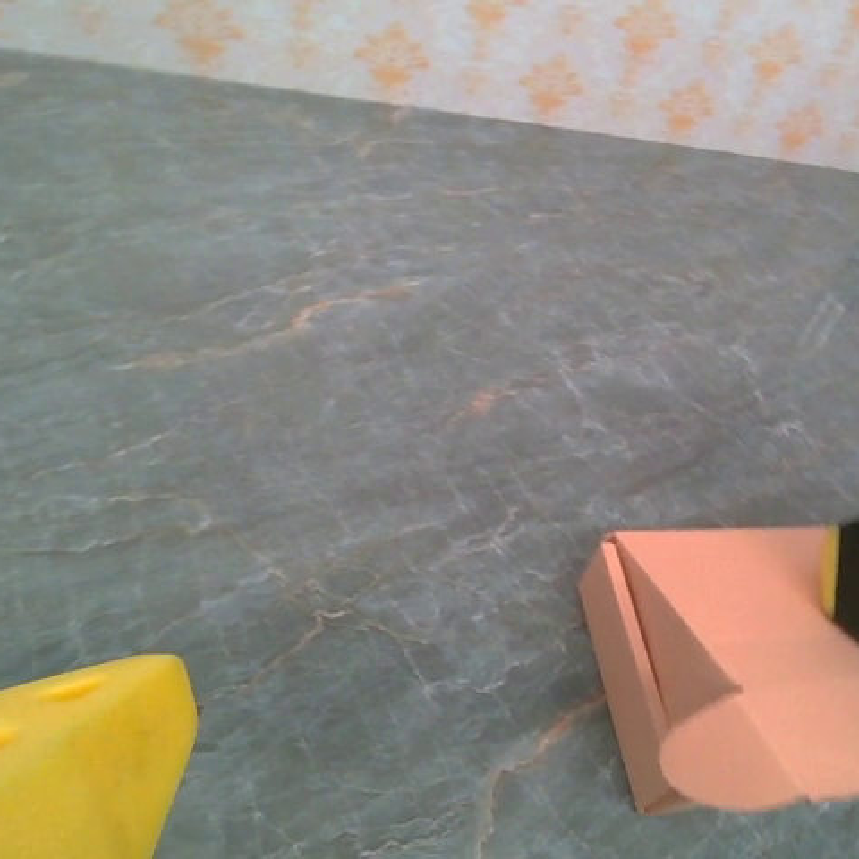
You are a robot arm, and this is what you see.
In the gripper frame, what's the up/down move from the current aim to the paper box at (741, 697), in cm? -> 9.9 down
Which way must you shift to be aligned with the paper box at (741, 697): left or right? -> right
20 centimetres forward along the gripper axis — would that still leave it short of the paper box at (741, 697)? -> no
